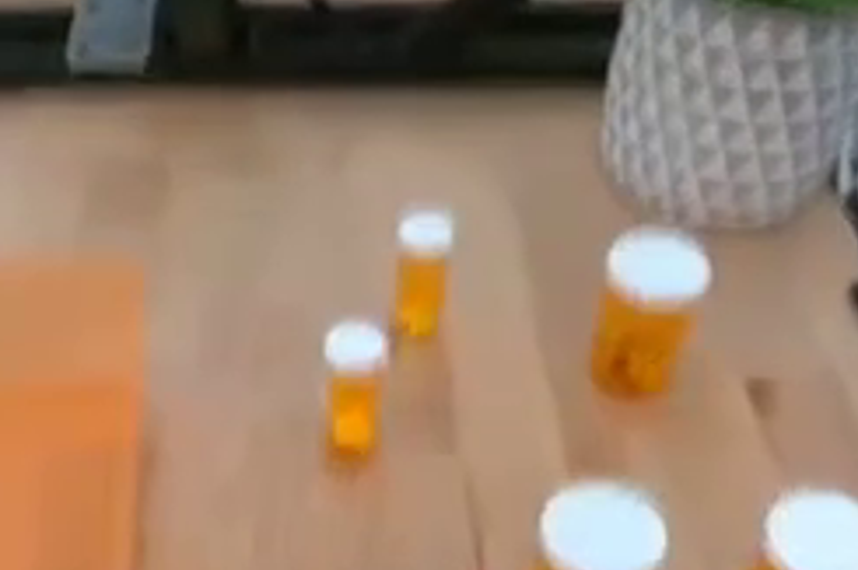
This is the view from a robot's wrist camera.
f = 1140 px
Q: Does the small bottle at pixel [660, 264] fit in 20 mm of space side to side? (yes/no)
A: No.
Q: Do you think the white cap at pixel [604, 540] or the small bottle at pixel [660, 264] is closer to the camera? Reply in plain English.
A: Of the white cap at pixel [604, 540] and the small bottle at pixel [660, 264], nearest the camera position is the white cap.
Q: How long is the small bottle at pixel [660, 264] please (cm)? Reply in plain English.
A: Based on the photo, the length of the small bottle at pixel [660, 264] is estimated at 8 cm.
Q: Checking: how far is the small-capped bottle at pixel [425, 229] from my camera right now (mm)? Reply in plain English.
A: The estimated depth of the small-capped bottle at pixel [425, 229] from the camera is 519 mm.
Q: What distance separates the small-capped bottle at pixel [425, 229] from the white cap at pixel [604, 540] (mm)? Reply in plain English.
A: The small-capped bottle at pixel [425, 229] and the white cap at pixel [604, 540] sit about 186 mm from each other.
